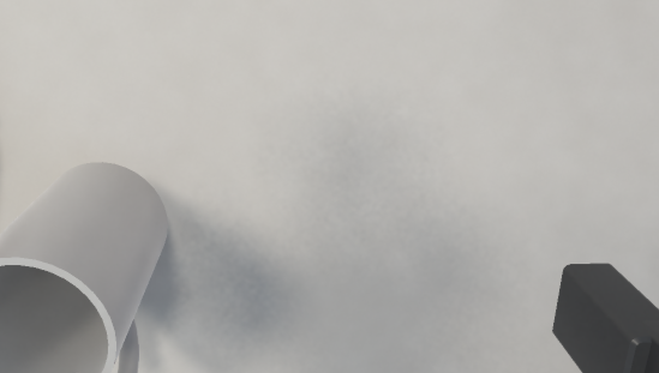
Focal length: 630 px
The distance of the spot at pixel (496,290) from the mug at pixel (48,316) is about 23.1 centimeters.
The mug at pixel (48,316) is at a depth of 28.2 centimeters.
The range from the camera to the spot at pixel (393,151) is 31.9 centimeters.
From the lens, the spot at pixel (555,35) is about 30.5 centimeters away.
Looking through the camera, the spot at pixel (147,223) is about 28.7 centimeters away.
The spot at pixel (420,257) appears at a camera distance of 34.1 centimeters.
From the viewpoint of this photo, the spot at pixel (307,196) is 32.4 centimeters away.
